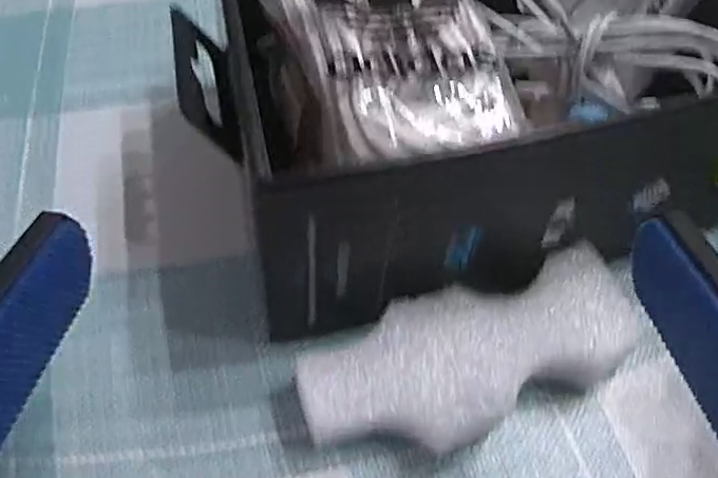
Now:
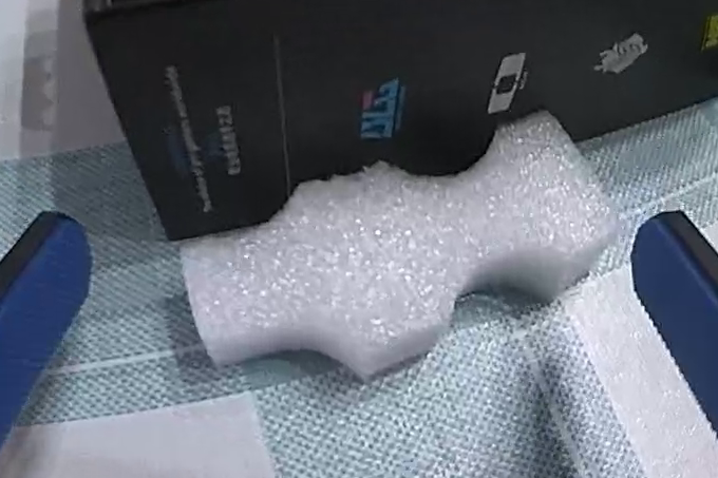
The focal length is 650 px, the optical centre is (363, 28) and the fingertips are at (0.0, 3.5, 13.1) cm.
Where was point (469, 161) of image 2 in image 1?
[525, 282]
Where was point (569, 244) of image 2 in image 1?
[605, 349]
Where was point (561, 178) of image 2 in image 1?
[598, 296]
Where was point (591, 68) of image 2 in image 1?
[625, 207]
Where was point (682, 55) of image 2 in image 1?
[697, 189]
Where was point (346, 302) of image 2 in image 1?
[433, 396]
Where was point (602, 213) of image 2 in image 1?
[631, 323]
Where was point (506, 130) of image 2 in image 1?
[554, 257]
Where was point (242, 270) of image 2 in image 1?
[348, 372]
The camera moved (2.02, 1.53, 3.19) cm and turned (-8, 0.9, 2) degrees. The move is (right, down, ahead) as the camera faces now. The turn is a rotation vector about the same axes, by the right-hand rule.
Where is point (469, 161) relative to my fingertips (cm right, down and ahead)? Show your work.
Same point in image 1: (525, 282)
Lens distortion: too large to triangulate
Depth ~ 15.6 cm
Right of the camera = (x - centre x) * depth / focal length = (469 - 363) * 15.6 / 650 = 2.5 cm
Down from the camera = (y - centre y) * depth / focal length = (161 - 28) * 15.6 / 650 = 3.2 cm
Offset = (right, down, depth) - fingertips = (2.5, 3.2, 15.6) - (0.0, 3.5, 13.1) = (2.5, -0.3, 2.5) cm
If I closed now, would that point be between the fingertips? no
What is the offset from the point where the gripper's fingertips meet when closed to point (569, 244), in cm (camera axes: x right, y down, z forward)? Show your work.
Same point in image 1: (605, 349)
Lens distortion: too large to triangulate
Depth ~ 12.4 cm
Right of the camera ~ 4.2 cm
Down from the camera ~ 4.5 cm
Offset = (right, down, depth) - fingertips = (4.2, 4.5, 12.4) - (0.0, 3.5, 13.1) = (4.2, 1.0, -0.7) cm
If I closed now, would that point be between the fingertips? maybe
